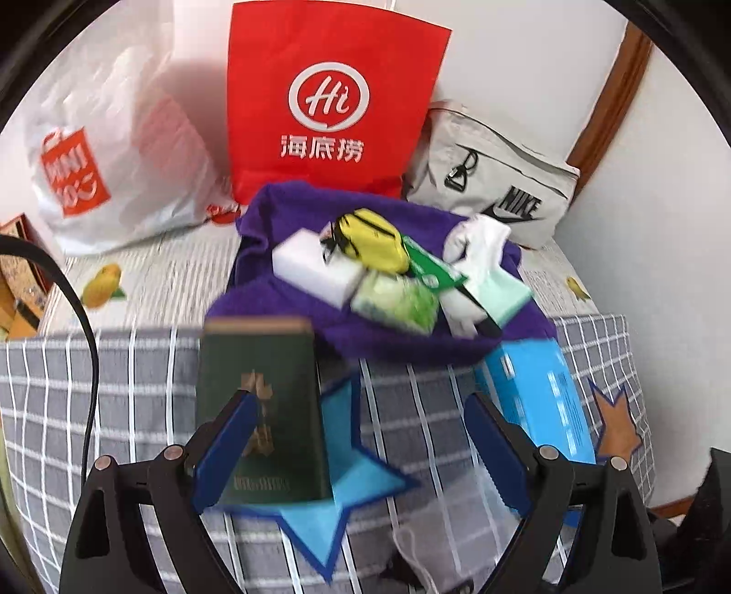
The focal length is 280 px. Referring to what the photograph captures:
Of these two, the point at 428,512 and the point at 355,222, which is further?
the point at 355,222

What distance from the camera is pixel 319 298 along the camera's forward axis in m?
0.259

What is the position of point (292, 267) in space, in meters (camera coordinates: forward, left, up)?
(0.250, 0.062, 0.046)

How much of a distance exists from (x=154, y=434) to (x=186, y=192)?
0.254 meters

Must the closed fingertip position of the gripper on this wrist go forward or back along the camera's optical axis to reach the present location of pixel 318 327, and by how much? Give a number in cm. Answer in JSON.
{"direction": "forward", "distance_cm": 8.3}

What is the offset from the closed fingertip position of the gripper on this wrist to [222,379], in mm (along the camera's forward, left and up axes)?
(21, 83, -3)

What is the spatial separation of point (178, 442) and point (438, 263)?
0.998 ft

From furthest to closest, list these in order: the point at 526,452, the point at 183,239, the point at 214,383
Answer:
the point at 183,239 > the point at 214,383 > the point at 526,452

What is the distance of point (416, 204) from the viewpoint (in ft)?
1.155

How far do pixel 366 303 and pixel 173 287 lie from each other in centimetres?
20.2

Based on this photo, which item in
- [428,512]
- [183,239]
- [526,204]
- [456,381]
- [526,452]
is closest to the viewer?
[526,452]

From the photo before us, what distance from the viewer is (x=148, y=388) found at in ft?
0.581

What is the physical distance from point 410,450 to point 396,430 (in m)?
0.021

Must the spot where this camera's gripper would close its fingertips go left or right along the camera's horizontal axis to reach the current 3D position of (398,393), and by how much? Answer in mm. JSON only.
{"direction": "right", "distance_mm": 33}

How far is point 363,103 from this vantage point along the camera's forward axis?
239 millimetres

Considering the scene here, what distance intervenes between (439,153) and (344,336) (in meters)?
0.292

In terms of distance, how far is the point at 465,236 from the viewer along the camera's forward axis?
0.967 ft

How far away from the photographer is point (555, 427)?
0.602 ft

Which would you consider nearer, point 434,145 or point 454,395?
point 454,395

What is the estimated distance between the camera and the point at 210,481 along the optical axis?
0.210 ft

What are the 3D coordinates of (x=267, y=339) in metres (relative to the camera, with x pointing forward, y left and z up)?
(0.173, 0.060, -0.014)

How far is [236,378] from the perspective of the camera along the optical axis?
0.154 metres

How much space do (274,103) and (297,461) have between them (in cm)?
32.6

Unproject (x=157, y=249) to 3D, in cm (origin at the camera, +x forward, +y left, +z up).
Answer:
(26.5, 24.4, 8.2)

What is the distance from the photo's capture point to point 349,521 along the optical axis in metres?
0.170

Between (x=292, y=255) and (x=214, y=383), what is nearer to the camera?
(x=214, y=383)

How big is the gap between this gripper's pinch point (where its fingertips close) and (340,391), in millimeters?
102
